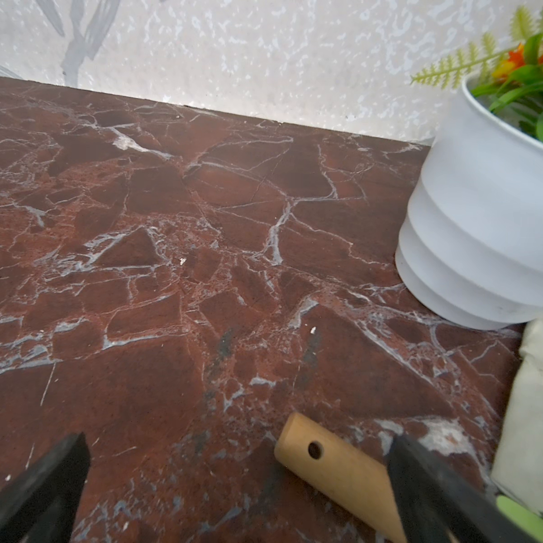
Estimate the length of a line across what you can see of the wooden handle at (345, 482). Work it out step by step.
Actual size ≈ 2.3 cm
Edges: (333, 500), (365, 454)
Apparent size = √((365 - 333)² + (500 - 454)²) = 56 px
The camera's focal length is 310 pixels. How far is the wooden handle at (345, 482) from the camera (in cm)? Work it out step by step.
Depth = focal length · actual size / apparent size = 310 · 2.3 / 56 = 12.7 cm
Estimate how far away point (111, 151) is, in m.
0.304
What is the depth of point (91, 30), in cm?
37.4
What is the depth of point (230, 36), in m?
0.362
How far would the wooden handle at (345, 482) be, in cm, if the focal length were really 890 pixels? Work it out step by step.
Depth = focal length · actual size / apparent size = 890 · 2.3 / 56 = 36.6 cm
